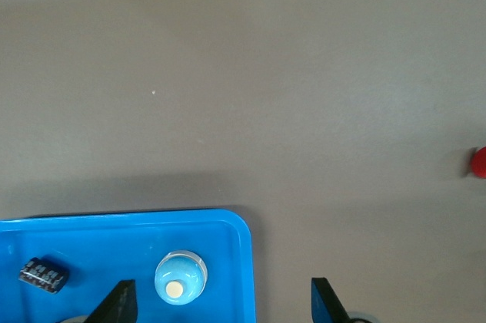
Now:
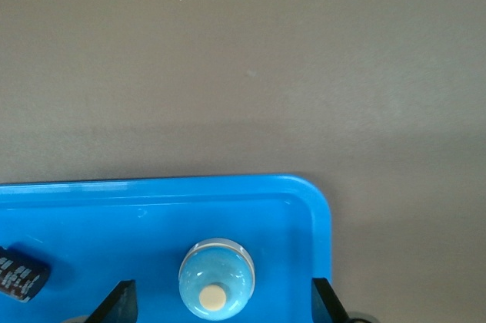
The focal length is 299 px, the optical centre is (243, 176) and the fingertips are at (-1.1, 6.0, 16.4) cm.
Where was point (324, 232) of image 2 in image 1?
[246, 246]
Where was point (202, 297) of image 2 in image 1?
[168, 289]
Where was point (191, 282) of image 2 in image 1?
[161, 279]
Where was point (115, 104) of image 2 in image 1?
[112, 162]
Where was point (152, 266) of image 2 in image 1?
[138, 269]
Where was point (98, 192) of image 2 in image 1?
[101, 222]
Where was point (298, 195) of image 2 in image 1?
[230, 222]
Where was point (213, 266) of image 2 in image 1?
[175, 269]
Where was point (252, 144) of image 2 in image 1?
[203, 187]
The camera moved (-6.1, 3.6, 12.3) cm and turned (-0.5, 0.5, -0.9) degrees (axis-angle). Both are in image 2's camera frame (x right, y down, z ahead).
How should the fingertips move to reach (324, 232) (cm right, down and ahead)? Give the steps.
In image 1: (246, 246)
Lens distortion: small
Without the rotation = (246, 246) rotated by (0.5, -0.5, 0.9) degrees = (242, 243)
Disparity in x = 242 - 324 = -82 px
Pixels from centre = 242 - 243 = -1 px
Depth = (focal length * move right - pixels from centre * move ahead) / disparity = (299 * (-6.1) - (-1) * 12.3) / (-82) = (-1823.9 - (-12.3)) / (-82) = -1811.6 / (-82) = 22.1 cm
Right of the camera = (x - centre x) * depth / focal length = (324 - 243) * 22.1 / 299 = 6.0 cm
Down from the camera = (y - centre y) * depth / focal length = (232 - 176) * 22.1 / 299 = 4.1 cm
Offset = (right, down, depth) - fingertips = (6.0, 4.1, 22.1) - (-1.1, 6.0, 16.4) = (7.1, -1.9, 5.7) cm
Between the fingers? no
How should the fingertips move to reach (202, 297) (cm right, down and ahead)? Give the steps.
In image 1: (168, 289)
Lens distortion: small
Without the rotation = (168, 289) rotated by (0.5, -0.5, 0.9) degrees = (164, 285)
Disparity in x = 164 - 202 = -38 px
Pixels from centre = 164 - 243 = -79 px
Depth = (focal length * move right - pixels from centre * move ahead) / disparity = (299 * (-6.1) - (-79) * 12.3) / (-38) = (-1823.9 - (-971.7)) / (-38) = -852.2 / (-38) = 22.4 cm
Right of the camera = (x - centre x) * depth / focal length = (202 - 243) * 22.4 / 299 = -3.1 cm
Down from the camera = (y - centre y) * depth / focal length = (297 - 176) * 22.4 / 299 = 9.1 cm
Offset = (right, down, depth) - fingertips = (-3.1, 9.1, 22.4) - (-1.1, 6.0, 16.4) = (-2.0, 3.1, 6.0) cm
Between the fingers? no
